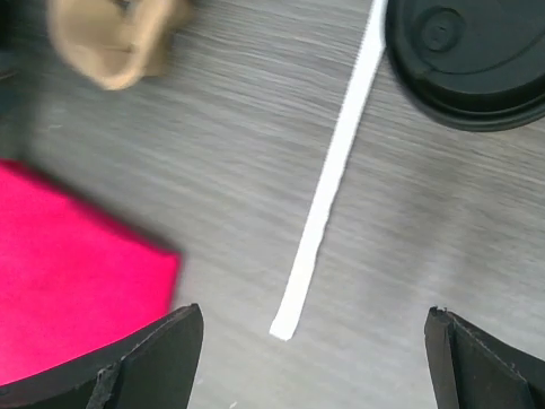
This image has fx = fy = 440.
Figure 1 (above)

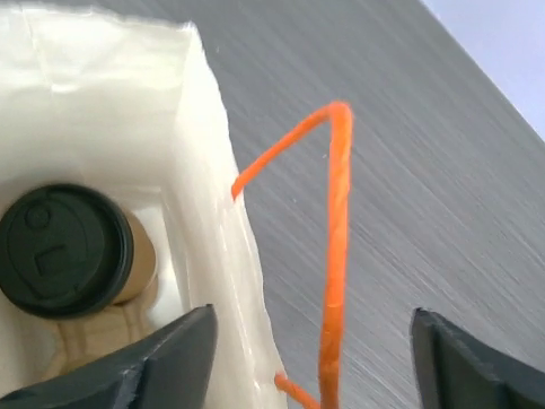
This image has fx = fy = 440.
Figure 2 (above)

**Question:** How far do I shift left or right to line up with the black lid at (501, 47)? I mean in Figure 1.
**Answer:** Right 6.6 cm

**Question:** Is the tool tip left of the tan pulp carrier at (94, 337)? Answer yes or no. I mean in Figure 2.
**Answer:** No

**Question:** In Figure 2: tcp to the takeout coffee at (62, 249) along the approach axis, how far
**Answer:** 9.9 cm

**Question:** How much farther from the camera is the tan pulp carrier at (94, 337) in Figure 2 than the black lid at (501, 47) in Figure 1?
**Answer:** 21.4 cm

